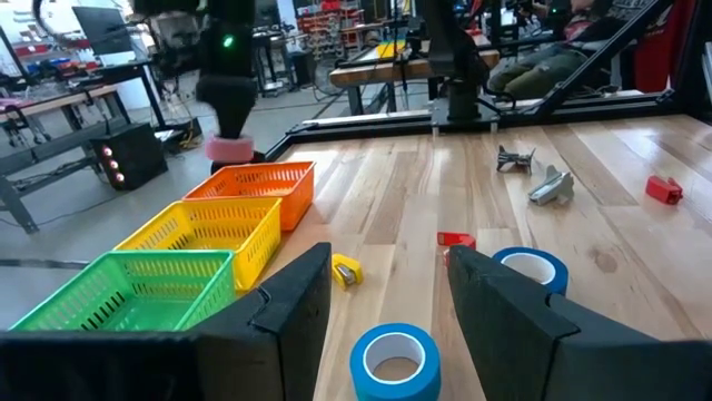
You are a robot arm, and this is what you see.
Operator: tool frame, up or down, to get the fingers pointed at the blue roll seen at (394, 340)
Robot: down
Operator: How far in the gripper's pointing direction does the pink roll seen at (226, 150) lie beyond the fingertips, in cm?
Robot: 38.3
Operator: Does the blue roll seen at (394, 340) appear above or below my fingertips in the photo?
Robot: below
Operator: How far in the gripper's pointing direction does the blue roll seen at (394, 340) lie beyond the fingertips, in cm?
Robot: 11.7
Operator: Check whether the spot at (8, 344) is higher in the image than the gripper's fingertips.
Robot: no
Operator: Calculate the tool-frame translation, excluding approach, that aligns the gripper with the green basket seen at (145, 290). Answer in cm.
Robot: left 23.2 and down 15.5
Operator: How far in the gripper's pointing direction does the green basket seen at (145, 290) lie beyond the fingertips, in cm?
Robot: 22.1
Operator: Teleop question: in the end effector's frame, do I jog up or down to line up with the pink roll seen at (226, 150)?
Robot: down
